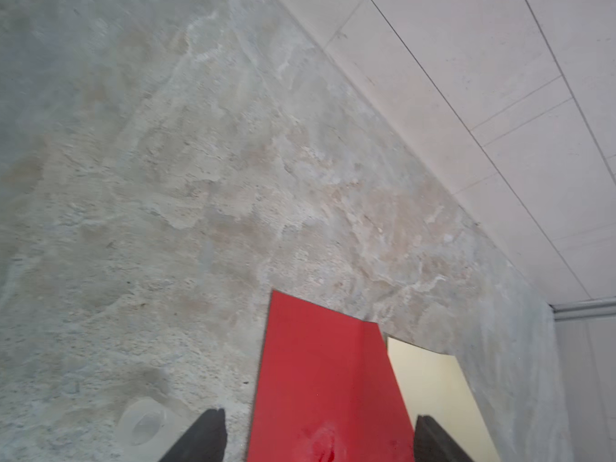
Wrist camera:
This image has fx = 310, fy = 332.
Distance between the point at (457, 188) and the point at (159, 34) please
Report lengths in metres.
The segment joining the point at (457, 188) and the point at (159, 34) has a length of 0.51 m.
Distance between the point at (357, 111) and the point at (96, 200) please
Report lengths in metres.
The segment joining the point at (357, 111) and the point at (96, 200) has a length of 0.34 m.
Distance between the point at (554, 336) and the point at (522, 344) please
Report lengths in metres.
The segment joining the point at (554, 336) and the point at (522, 344) has a length of 0.21 m.
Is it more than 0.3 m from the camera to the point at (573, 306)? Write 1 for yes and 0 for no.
1
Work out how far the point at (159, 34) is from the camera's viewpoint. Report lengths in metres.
Measured from the camera, the point at (159, 34) is 0.28 m away.
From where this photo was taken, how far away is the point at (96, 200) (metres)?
The point at (96, 200) has a depth from the camera of 0.21 m.
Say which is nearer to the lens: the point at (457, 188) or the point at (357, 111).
Between the point at (357, 111) and the point at (457, 188), the nearer to the camera turns out to be the point at (357, 111).
